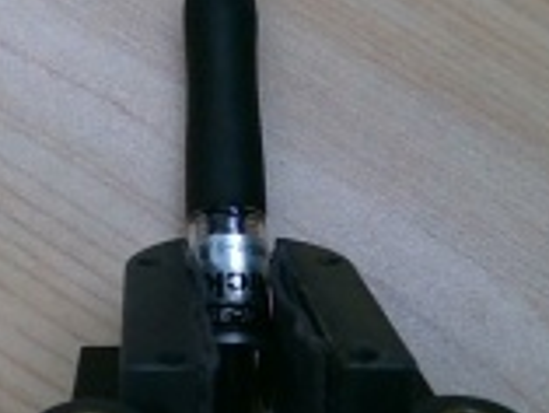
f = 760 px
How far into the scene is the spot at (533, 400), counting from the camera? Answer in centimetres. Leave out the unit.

11.9

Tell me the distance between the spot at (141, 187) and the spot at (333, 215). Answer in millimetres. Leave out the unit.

31

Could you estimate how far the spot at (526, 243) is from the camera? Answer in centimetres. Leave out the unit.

12.7

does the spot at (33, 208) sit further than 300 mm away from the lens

No.

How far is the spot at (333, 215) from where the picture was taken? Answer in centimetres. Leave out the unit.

12.3

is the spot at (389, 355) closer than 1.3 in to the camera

No.

